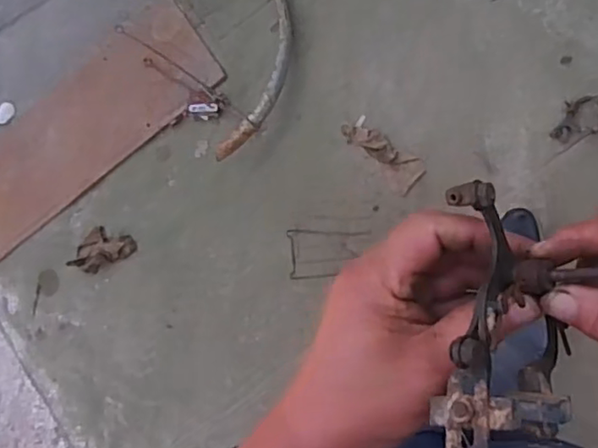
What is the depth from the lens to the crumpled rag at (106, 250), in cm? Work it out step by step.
Edge pixels: (67, 266), (130, 235)
Actual size parallel to the image plane ≈ 16.4 cm
Apparent size = √((130 − 67)² + (266 − 235)²) = 70 px
Focal length ≈ 610 px
Depth = focal length × actual size ÷ apparent size = 610 × 16.4 ÷ 70 = 142.9 cm
